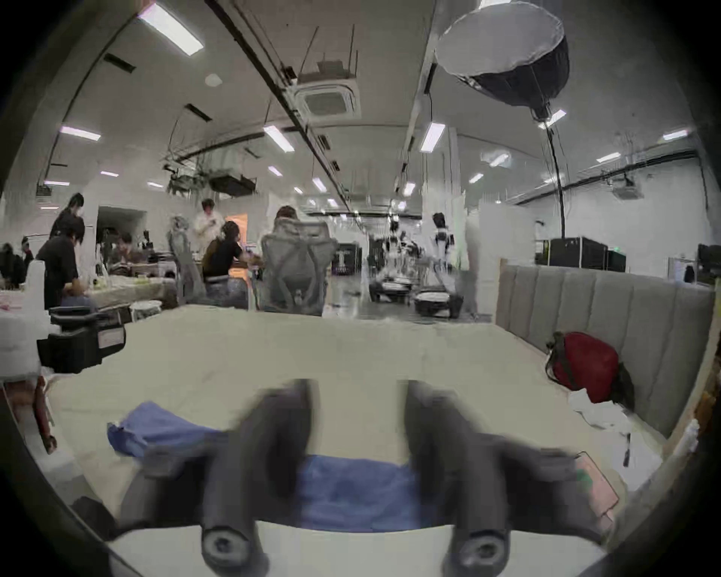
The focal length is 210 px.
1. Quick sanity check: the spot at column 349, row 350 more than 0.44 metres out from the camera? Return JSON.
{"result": true}
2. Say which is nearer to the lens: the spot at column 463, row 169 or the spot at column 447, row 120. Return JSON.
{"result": "spot at column 447, row 120"}
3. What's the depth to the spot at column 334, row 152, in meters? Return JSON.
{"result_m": 6.90}
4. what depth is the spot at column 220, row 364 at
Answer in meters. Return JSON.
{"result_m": 0.54}
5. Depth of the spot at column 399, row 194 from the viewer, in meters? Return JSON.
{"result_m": 7.56}
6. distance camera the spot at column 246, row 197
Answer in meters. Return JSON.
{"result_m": 6.53}
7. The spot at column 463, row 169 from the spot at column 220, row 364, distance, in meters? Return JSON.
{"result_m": 8.10}
